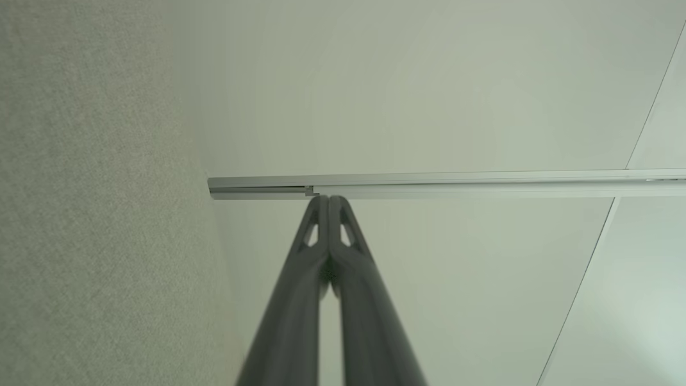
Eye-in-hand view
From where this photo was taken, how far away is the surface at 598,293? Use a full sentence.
In camera coordinates, the surface at 598,293 has a depth of 951 millimeters.
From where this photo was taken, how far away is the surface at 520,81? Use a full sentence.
In camera coordinates, the surface at 520,81 has a depth of 664 millimeters.
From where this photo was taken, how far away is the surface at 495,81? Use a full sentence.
In camera coordinates, the surface at 495,81 has a depth of 663 millimeters.
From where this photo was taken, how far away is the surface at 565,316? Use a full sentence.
In camera coordinates, the surface at 565,316 has a depth of 995 millimeters.
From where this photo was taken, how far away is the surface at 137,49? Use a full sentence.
In camera coordinates, the surface at 137,49 has a depth of 263 millimeters.
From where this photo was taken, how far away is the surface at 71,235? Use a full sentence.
In camera coordinates, the surface at 71,235 has a depth of 186 millimeters.
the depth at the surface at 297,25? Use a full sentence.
From the look of it, the surface at 297,25 is 601 millimeters from the camera.
